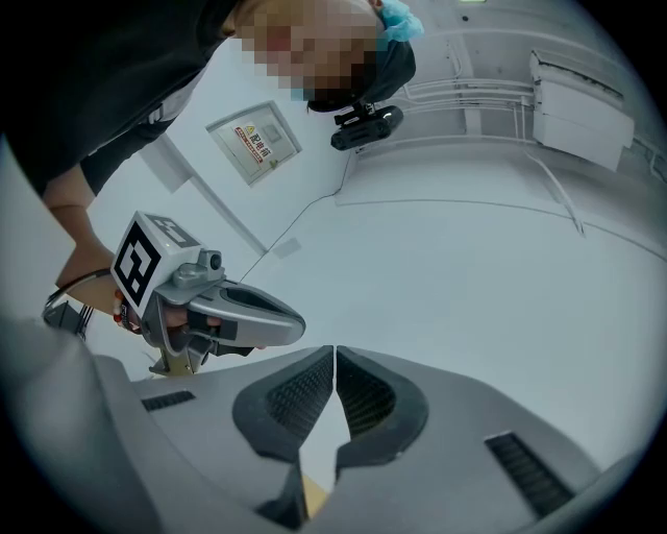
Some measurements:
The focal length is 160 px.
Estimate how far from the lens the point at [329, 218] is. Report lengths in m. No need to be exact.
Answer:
1.20 m.
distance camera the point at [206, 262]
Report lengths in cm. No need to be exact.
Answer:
It's 13 cm away.
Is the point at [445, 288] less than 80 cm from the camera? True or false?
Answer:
True.
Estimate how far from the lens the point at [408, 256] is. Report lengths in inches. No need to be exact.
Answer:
I'd say 27 in.
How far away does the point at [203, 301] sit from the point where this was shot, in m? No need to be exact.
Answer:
Roughly 0.11 m from the viewpoint.
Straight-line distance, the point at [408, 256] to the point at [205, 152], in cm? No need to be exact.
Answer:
Roughly 123 cm in a straight line.
